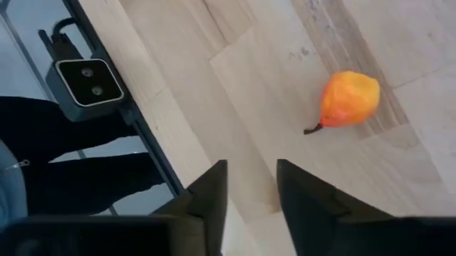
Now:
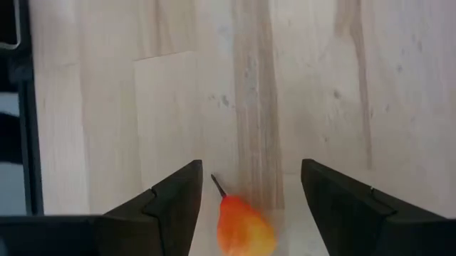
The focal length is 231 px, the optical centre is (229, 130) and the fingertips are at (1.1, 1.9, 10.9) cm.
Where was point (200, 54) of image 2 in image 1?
[263, 24]
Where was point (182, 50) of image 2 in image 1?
[244, 29]
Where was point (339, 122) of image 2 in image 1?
[441, 9]
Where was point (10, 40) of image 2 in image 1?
[115, 95]
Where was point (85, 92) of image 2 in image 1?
[183, 106]
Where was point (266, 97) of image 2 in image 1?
[343, 27]
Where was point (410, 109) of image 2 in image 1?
out of view
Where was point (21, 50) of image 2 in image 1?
[126, 97]
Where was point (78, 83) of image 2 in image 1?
[174, 102]
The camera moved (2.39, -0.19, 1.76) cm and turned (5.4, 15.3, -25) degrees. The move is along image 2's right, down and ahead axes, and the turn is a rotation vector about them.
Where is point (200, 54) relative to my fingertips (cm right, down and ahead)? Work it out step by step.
Match in image 1: (263, 24)
Lens distortion: small
With the camera's turn undone = (263, 24) rotated by (-5.4, -15.3, 25) degrees = (237, 61)
Parallax in x = 237 - 200 = 37 px
Pixels from centre = 237 - 229 = 8 px
Depth = (focal length * move right - pixels from centre * move ahead) / parallax = (231 * 2.39 - 8 * 1.76) / 37 = (552.09 - 14.08) / 37 = 538.01 / 37 = 14.5 cm
Right of the camera = (x - centre x) * depth / focal length = (200 - 229) * 14.5 / 231 = -1.8 cm
Down from the camera = (y - centre y) * depth / focal length = (54 - 130) * 14.5 / 231 = -4.8 cm
From the fingertips = (right, down, depth) - fingertips = (-1.8, -4.8, 14.5) - (1.1, 1.9, 10.9) = (-2.9, -6.7, 3.6) cm
Between the fingers? no
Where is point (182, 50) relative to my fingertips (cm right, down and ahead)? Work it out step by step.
Match in image 1: (244, 29)
Lens distortion: small
With the camera's turn undone = (244, 29) rotated by (-5.4, -15.3, 25) degrees = (220, 56)
Parallax in x = 220 - 182 = 38 px
Pixels from centre = 220 - 229 = -9 px
Depth = (focal length * move right - pixels from centre * move ahead) / parallax = (231 * 2.39 - (-9) * 1.76) / 38 = (552.09 - (-15.84)) / 38 = 567.93 / 38 = 14.9 cm
Right of the camera = (x - centre x) * depth / focal length = (182 - 229) * 14.9 / 231 = -3.0 cm
Down from the camera = (y - centre y) * depth / focal length = (50 - 130) * 14.9 / 231 = -5.2 cm
From the fingertips = (right, down, depth) - fingertips = (-3.0, -5.2, 14.9) - (1.1, 1.9, 10.9) = (-4.1, -7.1, 4.0) cm
Between the fingers? no
